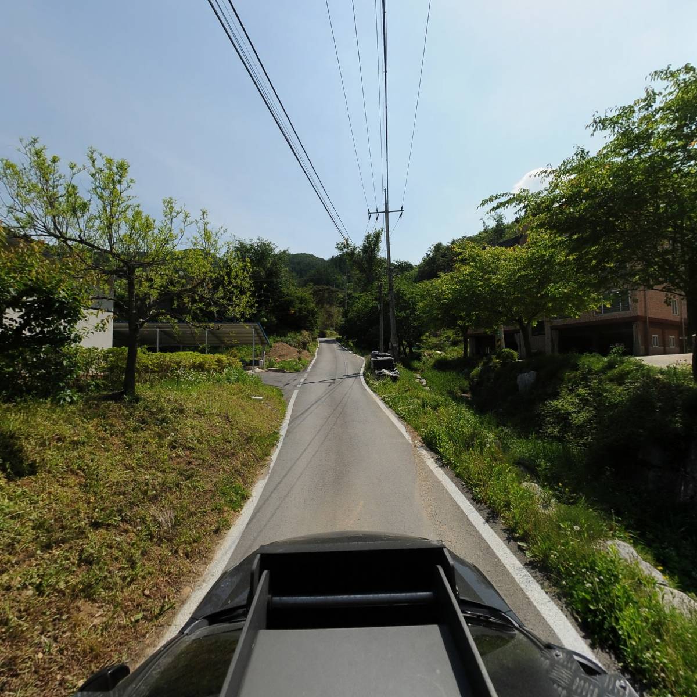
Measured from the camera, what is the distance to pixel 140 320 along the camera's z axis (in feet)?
24.5

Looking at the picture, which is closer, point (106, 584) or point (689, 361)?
point (106, 584)

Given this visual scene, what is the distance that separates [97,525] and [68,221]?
5.42 metres

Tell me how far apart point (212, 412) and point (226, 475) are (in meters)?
2.51

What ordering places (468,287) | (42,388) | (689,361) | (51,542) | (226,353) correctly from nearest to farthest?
(51,542)
(42,388)
(689,361)
(468,287)
(226,353)

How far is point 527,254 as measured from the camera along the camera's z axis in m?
13.8

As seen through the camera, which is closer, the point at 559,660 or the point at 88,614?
the point at 559,660

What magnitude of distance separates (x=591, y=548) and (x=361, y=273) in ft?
179

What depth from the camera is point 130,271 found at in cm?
707

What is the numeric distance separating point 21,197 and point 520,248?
53.5 ft

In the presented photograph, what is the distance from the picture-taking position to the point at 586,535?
3908 mm

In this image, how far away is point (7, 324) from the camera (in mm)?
5734

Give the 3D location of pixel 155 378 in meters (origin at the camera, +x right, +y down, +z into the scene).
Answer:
(-5.74, 0.89, 10.80)

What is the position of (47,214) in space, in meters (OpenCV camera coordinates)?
(-5.14, -2.30, 6.22)

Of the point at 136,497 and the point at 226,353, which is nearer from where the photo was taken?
the point at 136,497

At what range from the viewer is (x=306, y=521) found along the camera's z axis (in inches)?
191

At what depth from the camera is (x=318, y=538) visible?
98.9 inches

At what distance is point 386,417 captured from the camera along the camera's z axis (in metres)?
11.5

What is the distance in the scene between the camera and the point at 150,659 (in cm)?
166

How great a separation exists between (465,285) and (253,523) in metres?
14.7

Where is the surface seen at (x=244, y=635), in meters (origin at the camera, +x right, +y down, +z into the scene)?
(-0.39, 1.07, 1.36)

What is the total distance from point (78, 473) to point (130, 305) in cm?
379

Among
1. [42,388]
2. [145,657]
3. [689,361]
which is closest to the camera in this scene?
[145,657]
